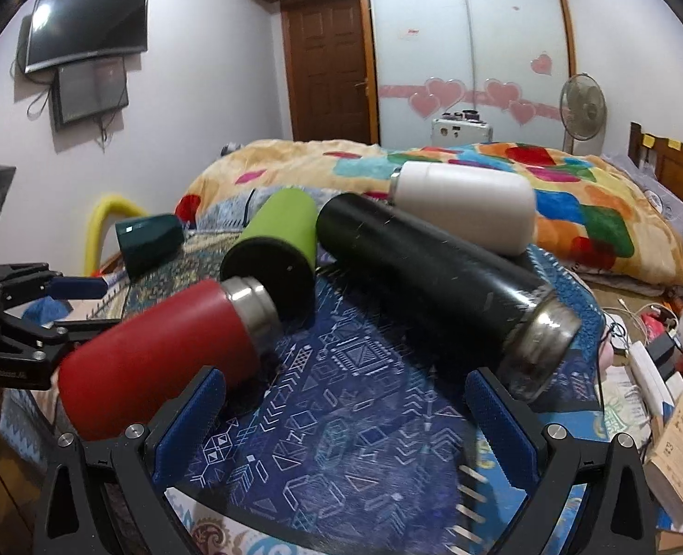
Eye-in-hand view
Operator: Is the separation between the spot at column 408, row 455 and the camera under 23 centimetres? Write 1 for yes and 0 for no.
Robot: 1
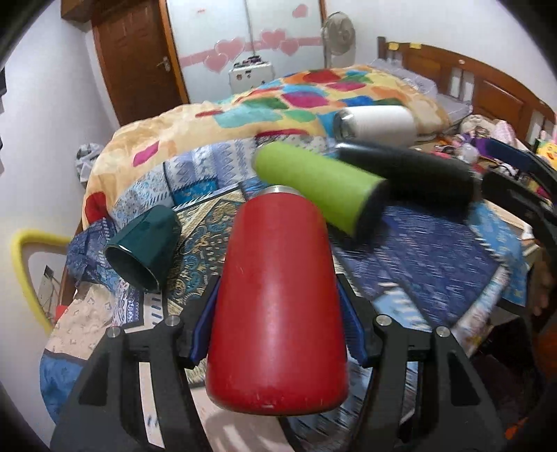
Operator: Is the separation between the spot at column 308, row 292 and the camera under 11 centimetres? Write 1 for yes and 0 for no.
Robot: 1
